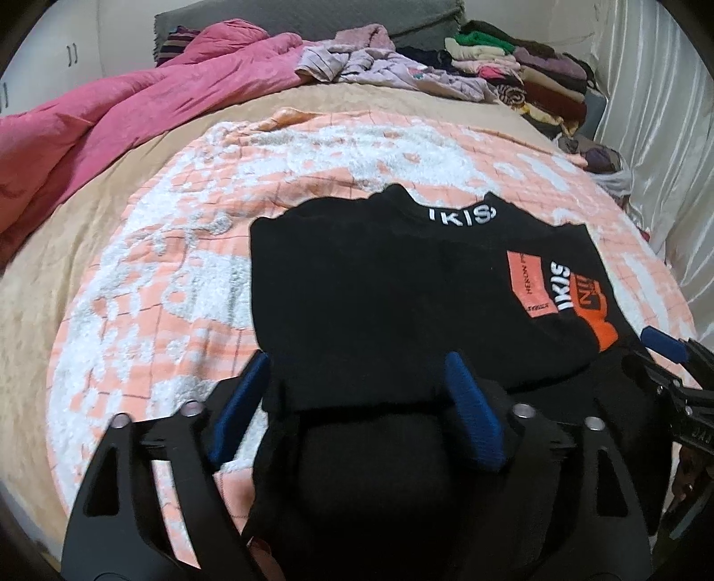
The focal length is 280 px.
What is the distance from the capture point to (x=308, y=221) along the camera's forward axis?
212mm

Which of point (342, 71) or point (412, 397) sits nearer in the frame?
point (412, 397)

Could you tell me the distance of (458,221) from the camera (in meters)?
0.260

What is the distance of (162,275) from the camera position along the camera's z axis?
0.199 meters

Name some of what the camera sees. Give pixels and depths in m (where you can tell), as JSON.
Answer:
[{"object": "pink duvet", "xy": [133, 103]}, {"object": "peach-and-white blanket", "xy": [178, 267], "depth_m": 0.207}, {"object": "white curtain", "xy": [646, 111]}]

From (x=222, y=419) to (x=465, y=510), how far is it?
0.450ft

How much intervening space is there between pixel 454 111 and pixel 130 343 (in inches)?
32.07

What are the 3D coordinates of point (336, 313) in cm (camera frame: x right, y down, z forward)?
(-1.2, 1.7, 16.4)

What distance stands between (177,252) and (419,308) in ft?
0.708

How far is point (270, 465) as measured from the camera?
4.56 inches

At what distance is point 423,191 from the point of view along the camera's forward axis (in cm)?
30.9

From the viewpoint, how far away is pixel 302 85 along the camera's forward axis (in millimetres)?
686

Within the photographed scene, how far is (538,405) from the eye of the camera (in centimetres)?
15.0

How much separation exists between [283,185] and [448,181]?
0.691ft

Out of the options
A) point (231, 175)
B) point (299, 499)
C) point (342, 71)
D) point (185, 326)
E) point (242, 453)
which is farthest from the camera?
point (342, 71)

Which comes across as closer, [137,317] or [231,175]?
[137,317]

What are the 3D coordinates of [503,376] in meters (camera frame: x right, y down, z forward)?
(0.093, 0.058, 0.149)

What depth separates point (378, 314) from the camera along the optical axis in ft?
0.549
